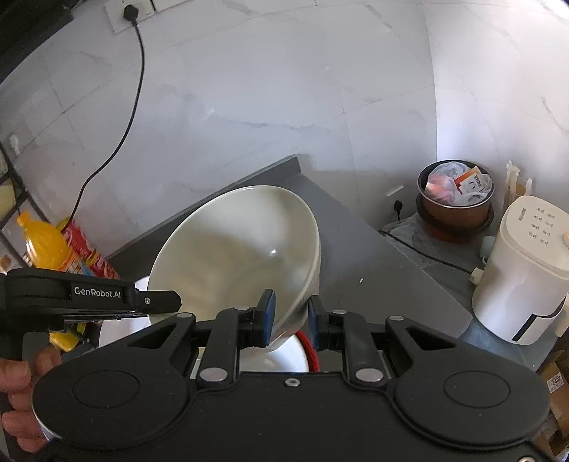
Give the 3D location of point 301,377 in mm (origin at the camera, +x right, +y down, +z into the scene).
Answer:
(2, 34, 57)

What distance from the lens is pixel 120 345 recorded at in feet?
0.197

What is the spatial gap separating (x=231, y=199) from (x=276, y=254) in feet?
0.196

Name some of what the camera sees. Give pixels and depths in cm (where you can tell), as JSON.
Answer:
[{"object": "juice bottle", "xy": [46, 245]}, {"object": "white appliance", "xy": [519, 270]}, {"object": "black cable", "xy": [139, 89]}, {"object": "bin", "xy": [455, 199], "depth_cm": 60.1}]

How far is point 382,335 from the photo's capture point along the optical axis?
0.276 feet

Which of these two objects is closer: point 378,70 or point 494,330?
point 494,330

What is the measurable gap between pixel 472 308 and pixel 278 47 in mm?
736

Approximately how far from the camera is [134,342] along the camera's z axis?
0.217ft

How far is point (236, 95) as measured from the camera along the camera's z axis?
1.609 feet

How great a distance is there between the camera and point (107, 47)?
310 millimetres

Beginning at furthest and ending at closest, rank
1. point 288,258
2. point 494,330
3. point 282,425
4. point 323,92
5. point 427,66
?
point 427,66 > point 323,92 > point 494,330 > point 288,258 > point 282,425

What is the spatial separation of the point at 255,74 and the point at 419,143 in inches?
23.89

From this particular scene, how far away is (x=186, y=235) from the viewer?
8.57 inches

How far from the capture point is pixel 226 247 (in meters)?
0.227

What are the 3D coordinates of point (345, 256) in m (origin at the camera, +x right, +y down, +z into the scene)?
(0.085, 0.034, 0.412)

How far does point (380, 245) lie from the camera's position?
0.408 meters

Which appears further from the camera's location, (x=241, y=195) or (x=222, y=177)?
(x=222, y=177)

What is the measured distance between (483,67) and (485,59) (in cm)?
3.0
